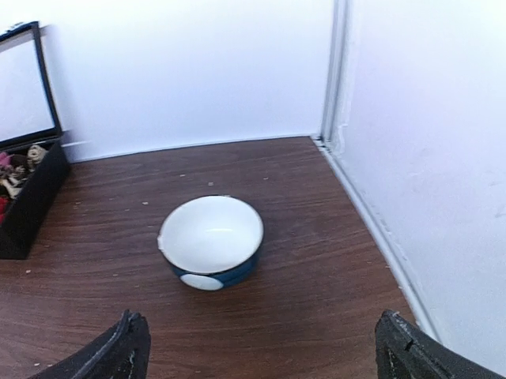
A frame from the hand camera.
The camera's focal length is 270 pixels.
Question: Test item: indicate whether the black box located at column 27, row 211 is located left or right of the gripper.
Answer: left

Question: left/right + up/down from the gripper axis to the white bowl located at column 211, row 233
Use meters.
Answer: left: 0.059 meters, then down: 0.097 meters

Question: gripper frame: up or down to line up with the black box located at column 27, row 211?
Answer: down

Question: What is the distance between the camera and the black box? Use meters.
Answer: 0.320 meters

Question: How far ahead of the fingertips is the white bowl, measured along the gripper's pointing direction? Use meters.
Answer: 0.216 meters

